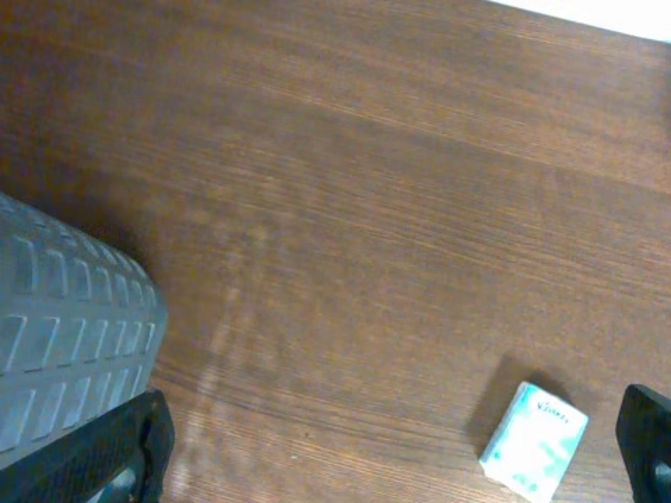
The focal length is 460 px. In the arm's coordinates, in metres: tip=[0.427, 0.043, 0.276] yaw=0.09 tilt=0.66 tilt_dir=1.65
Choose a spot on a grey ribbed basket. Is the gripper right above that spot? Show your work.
Grey ribbed basket: at (59, 309)
Going straight down, the gripper lands at: (393, 363)
Offset right in the picture ≈ -0.166 m
Offset up in the picture ≈ 0.030 m
Picture right, in the arm's axes = (cos(yaw), sin(yaw)) = (cos(0.09), sin(0.09)) = (0.996, 0.090)
Picture up, in the arm's axes = (-sin(yaw), cos(yaw)) = (-0.090, 0.996)
Move = offset right × picture right + offset up × picture up = -0.166 × (0.996, 0.090) + 0.030 × (-0.090, 0.996) = (-0.168, 0.015) m
New position = tip + move = (0.427, 0.043) + (-0.168, 0.015) = (0.259, 0.058) m
Distance to move = √((-0.168)² + 0.015²) = 0.169 m
Lined up (within 0.02 m)? 0.169 ≥ 0.02, so no
